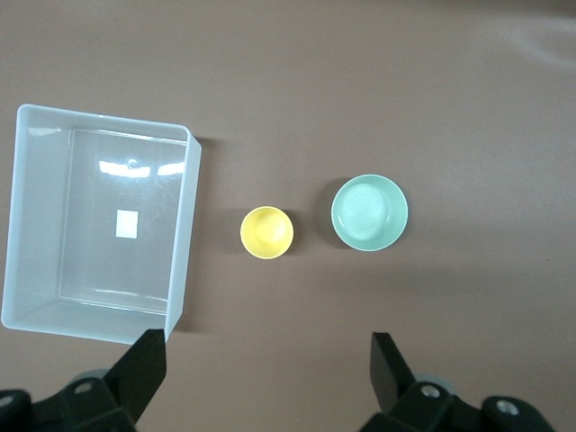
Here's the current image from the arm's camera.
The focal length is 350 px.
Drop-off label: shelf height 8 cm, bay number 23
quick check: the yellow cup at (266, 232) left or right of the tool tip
Left

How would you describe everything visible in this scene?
A translucent rectangular bin sits on the left of a plain brownish-grey surface, with a small yellow cup or bowl and a pale green bowl to its right. Two black gripper fingers reach in from the bottom edge.

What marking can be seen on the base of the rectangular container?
A plain white square

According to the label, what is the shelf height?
8 cm

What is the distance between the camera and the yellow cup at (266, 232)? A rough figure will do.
0.59 m

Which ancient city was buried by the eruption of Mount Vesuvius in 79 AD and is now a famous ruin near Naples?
The city was Pompeii.

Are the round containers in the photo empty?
Yes

